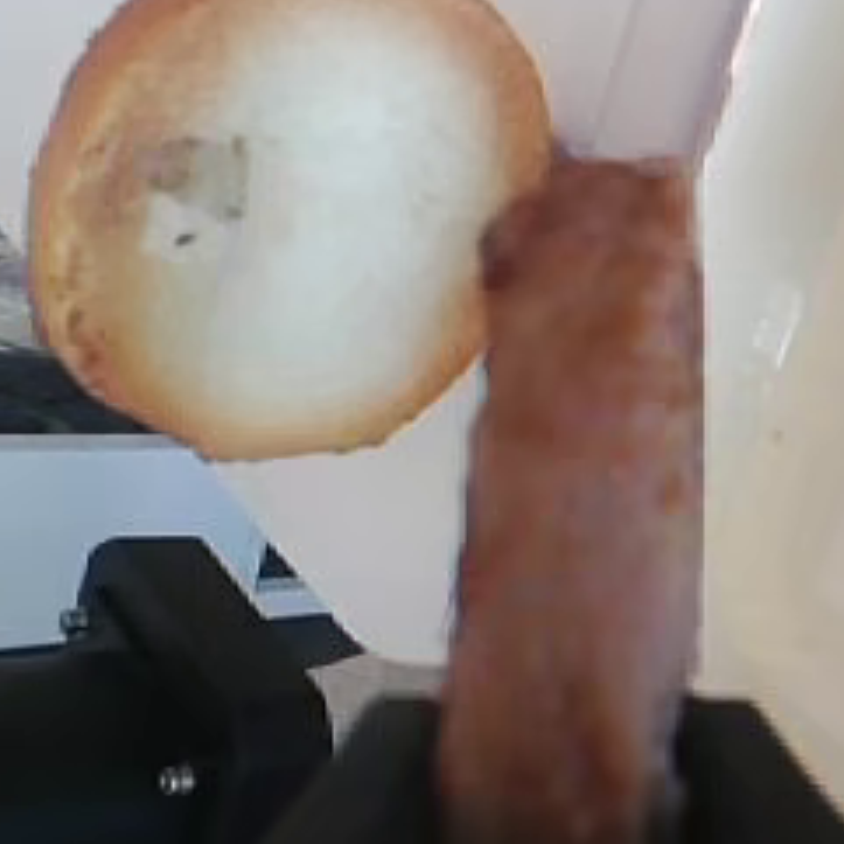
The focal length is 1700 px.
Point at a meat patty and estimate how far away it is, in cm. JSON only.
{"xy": [579, 565], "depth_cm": 10.0}
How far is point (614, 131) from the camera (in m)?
0.289
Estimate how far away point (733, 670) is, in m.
0.297
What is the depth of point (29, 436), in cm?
103.4
